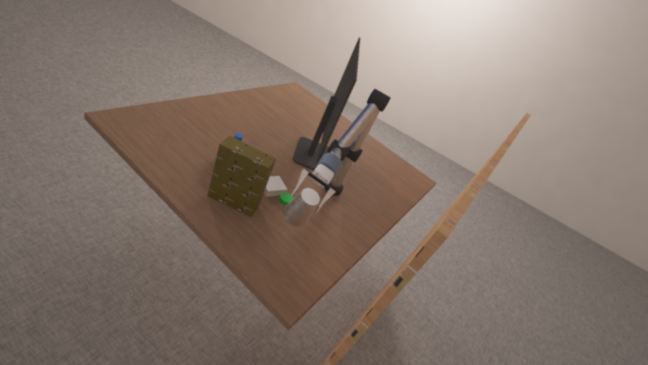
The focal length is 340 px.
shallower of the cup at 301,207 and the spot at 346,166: cup at 301,207
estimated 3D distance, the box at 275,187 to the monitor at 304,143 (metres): 0.4
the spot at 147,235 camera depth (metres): 1.9
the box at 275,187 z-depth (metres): 1.2
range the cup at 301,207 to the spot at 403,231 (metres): 2.0
